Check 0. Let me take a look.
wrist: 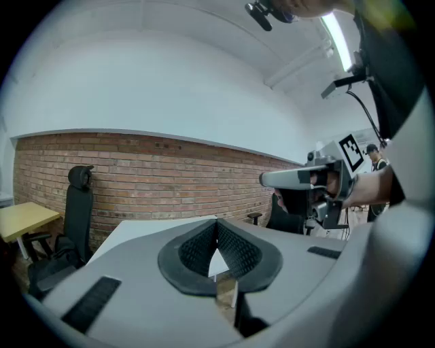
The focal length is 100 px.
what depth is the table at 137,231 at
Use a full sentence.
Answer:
The z-distance from the camera to the table at 137,231 is 50 cm.
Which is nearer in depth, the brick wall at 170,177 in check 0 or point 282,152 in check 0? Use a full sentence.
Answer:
Depth-wise, of the brick wall at 170,177 in check 0 and point 282,152 in check 0, the nearer is the brick wall at 170,177 in check 0.
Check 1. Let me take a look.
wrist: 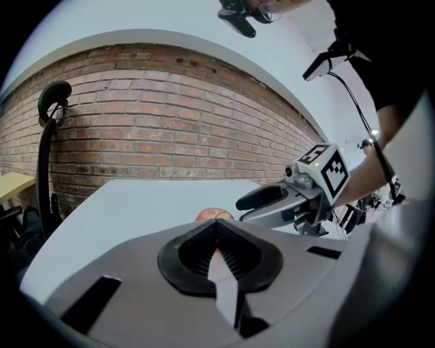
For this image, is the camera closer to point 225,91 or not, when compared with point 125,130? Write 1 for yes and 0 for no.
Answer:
0
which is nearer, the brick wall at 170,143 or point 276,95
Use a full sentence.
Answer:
The brick wall at 170,143 and point 276,95 differ in depth, and the closer of them is the brick wall at 170,143.
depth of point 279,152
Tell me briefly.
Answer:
The camera is separated from point 279,152 by 80 cm.
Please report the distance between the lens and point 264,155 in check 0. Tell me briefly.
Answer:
The depth at point 264,155 in check 0 is 129 cm.
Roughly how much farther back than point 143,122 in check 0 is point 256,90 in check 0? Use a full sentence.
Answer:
Point 256,90 in check 0 sits deeper in the scene than point 143,122 in check 0, by 70 cm.
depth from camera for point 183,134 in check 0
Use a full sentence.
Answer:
From where the picture was taken, point 183,134 in check 0 is about 74 cm away.
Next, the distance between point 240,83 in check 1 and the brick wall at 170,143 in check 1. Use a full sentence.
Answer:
The straight-line distance between point 240,83 in check 1 and the brick wall at 170,143 in check 1 is 55 cm.
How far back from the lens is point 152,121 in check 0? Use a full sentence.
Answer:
The range from the camera to point 152,121 in check 0 is 63 cm.
